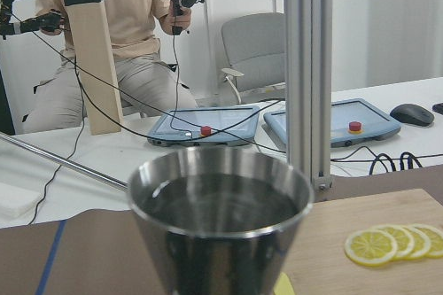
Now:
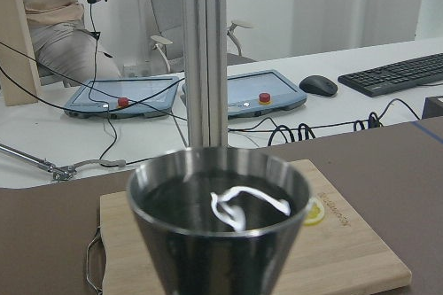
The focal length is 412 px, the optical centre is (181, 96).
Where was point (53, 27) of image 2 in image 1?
[132, 60]
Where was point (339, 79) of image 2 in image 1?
[434, 108]
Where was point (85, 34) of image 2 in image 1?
[162, 66]
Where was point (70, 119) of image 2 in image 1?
[153, 147]
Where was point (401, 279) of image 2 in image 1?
out of view
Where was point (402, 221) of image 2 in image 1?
out of view
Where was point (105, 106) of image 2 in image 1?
[188, 135]
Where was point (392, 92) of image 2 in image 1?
out of view
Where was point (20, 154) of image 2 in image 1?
[109, 179]
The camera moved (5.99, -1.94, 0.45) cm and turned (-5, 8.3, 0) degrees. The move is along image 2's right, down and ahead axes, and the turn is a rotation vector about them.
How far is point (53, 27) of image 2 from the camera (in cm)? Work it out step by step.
Same point in image 1: (132, 60)
Lens distortion: small
Corrected for the turn = (132, 60) rotated by (5, -8.3, 0) degrees = (69, 22)
Disparity in x = 69 - 53 = 16 px
Pixels from centre = 69 - 181 = -112 px
Depth = (focal length * move right - pixels from centre * move ahead) / disparity = (412 * 5.99 - (-112) * 0.45) / 16 = (2467.88 - (-50.4)) / 16 = 2518.28 / 16 = 157.4 cm
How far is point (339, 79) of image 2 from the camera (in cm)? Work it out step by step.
Same point in image 1: (434, 108)
Lens distortion: small
Corrected for the turn = (434, 108) rotated by (5, -8.3, 0) degrees = (358, 72)
Disparity in x = 358 - 339 = 19 px
Pixels from centre = 358 - 181 = 177 px
Depth = (focal length * move right - pixels from centre * move ahead) / disparity = (412 * 5.99 - 177 * 0.45) / 19 = (2467.88 - 79.65) / 19 = 2388.23 / 19 = 125.7 cm
